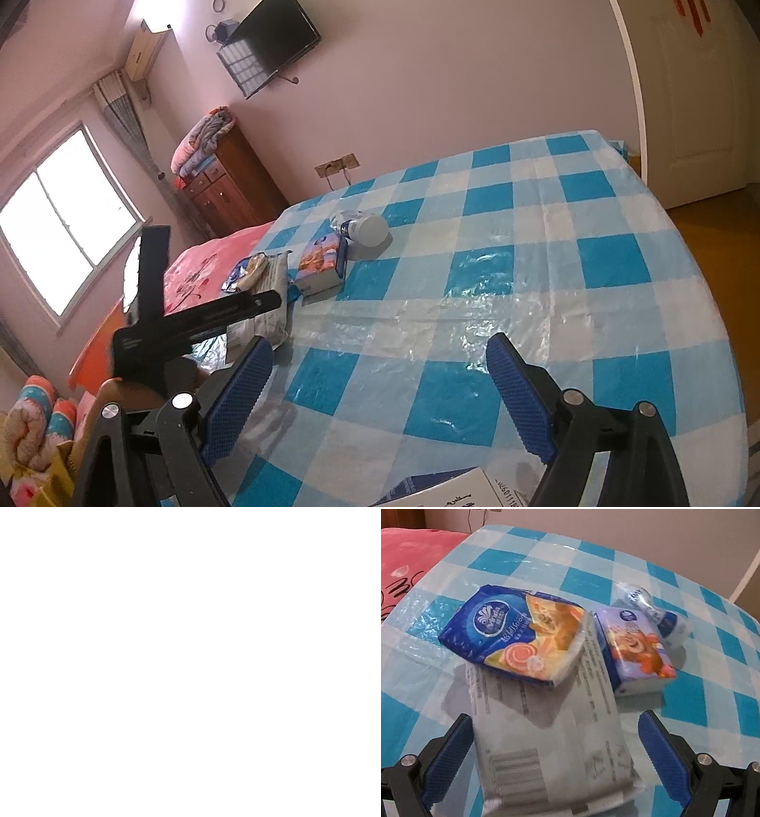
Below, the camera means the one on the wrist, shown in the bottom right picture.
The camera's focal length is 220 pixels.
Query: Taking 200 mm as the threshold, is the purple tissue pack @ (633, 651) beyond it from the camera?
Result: no
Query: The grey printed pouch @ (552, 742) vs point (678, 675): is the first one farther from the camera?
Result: no
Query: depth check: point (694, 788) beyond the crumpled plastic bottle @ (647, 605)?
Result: no
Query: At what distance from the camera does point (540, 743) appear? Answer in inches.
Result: approx. 4 in
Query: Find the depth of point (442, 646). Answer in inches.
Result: approx. 6 in
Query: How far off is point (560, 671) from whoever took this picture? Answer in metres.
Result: approx. 0.10 m
